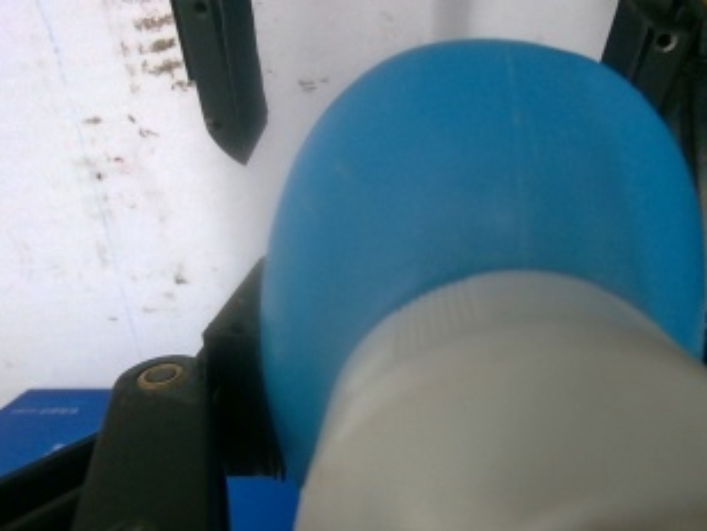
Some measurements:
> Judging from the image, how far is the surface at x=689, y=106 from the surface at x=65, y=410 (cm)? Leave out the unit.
51.4
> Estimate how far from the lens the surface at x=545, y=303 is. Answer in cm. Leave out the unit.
6.7
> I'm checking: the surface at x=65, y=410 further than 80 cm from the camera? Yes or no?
no
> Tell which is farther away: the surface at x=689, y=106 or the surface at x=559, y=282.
surface at x=689, y=106
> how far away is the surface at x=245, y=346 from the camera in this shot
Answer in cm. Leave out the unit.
9.9
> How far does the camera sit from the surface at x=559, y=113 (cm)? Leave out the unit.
8.5
